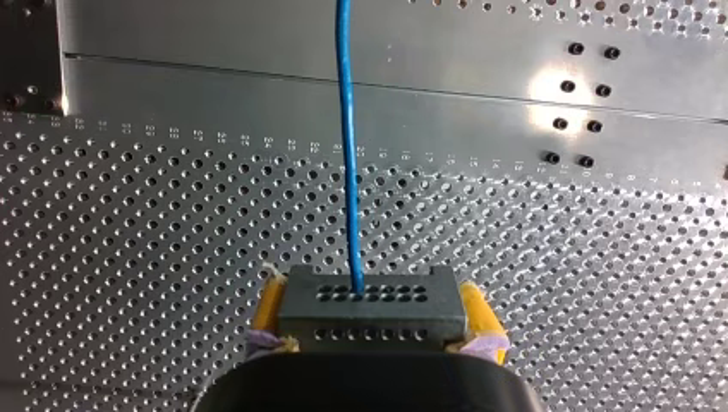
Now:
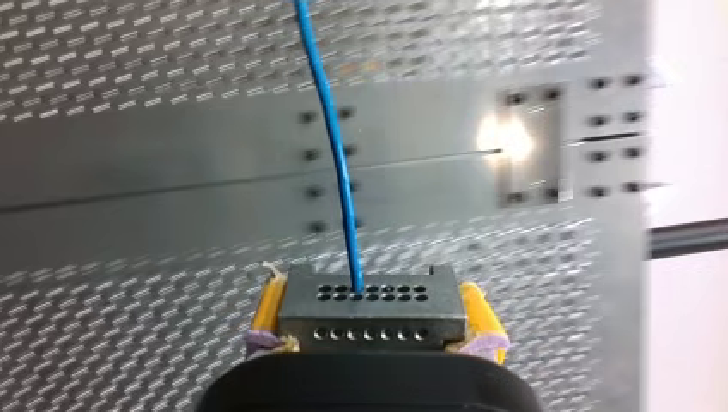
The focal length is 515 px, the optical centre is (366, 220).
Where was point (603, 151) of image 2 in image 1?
out of view
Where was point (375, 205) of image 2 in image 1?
[610, 149]
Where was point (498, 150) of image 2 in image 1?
out of view
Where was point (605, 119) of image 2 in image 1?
out of view
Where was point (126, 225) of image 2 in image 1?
[377, 115]
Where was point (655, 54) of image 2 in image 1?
out of view
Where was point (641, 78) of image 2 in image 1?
out of view
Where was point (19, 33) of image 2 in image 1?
out of view
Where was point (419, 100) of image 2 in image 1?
[689, 57]
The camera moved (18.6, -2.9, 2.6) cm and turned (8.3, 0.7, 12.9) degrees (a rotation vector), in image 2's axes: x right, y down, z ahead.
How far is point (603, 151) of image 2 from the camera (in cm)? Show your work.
Same point in image 1: out of view, so can't triangulate
Estimated depth ≈ 44.0 cm
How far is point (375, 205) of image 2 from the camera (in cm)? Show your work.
Same point in image 1: (610, 149)
Lens distortion: small
With the camera's turn undone = (610, 149) rotated by (-8.3, -0.7, -12.9) degrees = (585, 173)
Shift in x = 585 - 375 = 210 px
Pixels from centre = 585 - 366 = 219 px
Depth = (focal length * move right - pixels from centre * move ahead) / shift = (515 * 18.6 - 219 * 2.6) / 210 = (9579 - 569.4) / 210 = 9009.6 / 210 = 42.9 cm
